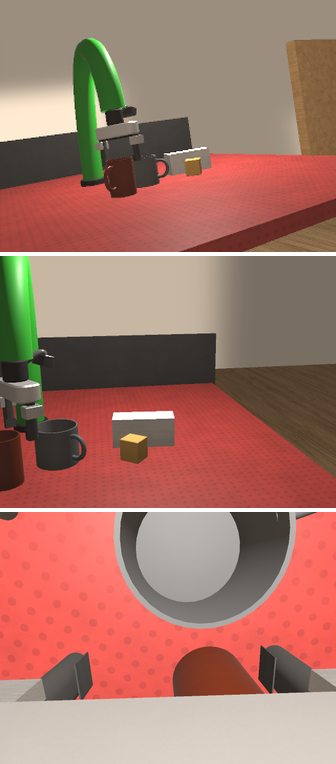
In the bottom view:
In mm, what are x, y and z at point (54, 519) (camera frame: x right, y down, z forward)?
(-89, -93, 185)

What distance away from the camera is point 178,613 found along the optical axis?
5.78 inches

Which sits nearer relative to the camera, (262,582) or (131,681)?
(262,582)

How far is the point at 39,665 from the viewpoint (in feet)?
0.725

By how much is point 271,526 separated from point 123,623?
0.447ft

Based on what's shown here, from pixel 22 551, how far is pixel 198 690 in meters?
0.178

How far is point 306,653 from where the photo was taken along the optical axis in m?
0.225

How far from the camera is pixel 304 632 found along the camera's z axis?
0.718 ft

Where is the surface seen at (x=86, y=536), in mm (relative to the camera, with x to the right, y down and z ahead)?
(-66, -82, 189)

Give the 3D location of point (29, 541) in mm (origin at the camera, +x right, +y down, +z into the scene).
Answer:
(-111, -78, 189)

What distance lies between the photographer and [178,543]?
189mm

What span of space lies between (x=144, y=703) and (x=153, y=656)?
16.6 centimetres

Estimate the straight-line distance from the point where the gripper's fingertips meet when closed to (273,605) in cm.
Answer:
12.4

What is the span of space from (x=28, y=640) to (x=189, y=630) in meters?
0.147

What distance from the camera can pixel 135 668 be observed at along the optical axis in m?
0.225

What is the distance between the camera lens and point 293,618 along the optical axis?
215mm

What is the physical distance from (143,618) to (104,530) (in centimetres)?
7.7

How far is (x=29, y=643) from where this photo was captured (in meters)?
0.214

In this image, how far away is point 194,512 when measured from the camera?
0.182m

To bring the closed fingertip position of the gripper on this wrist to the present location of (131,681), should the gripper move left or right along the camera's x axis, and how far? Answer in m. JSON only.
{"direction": "left", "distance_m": 0.039}

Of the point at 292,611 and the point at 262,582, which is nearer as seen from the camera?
the point at 262,582

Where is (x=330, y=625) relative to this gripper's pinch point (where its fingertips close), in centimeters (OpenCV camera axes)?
(14.7, -2.8, 7.8)

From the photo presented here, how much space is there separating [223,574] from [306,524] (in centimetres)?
7.7

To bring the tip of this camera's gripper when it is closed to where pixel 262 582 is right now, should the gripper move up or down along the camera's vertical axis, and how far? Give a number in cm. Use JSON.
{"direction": "up", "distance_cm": 4.8}
